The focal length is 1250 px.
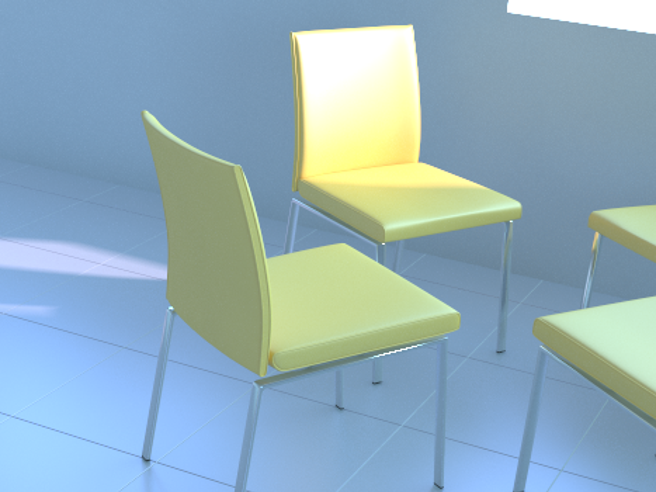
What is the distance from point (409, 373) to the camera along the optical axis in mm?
2852

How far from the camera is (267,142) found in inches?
146

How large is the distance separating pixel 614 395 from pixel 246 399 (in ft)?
2.96

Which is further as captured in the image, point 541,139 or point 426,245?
point 426,245

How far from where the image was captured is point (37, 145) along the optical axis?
412 cm

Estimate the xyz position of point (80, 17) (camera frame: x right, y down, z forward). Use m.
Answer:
(-0.75, -0.70, 3.88)

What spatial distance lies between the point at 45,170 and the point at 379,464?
6.71ft

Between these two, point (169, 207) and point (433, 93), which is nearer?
point (169, 207)

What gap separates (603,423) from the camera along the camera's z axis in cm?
266

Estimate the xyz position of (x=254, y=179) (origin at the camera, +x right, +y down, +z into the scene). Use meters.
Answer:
(-0.22, -0.20, 3.77)

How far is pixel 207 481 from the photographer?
2.38 metres

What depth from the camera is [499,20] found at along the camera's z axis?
3.27 metres

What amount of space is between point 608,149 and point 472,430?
991mm

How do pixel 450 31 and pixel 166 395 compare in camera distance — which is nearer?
pixel 166 395

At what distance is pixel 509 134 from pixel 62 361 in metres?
1.33

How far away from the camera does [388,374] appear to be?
2.84m

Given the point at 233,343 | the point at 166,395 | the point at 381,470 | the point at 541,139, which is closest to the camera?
the point at 233,343

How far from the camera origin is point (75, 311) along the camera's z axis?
308cm

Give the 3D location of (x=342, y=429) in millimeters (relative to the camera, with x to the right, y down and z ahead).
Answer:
(30, 383, 2591)

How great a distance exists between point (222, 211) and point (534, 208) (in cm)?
156

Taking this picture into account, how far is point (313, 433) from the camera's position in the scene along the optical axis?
257cm

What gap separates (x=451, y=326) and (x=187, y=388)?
28.9 inches

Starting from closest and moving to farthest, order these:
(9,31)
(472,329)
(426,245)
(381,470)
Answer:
(381,470), (472,329), (426,245), (9,31)
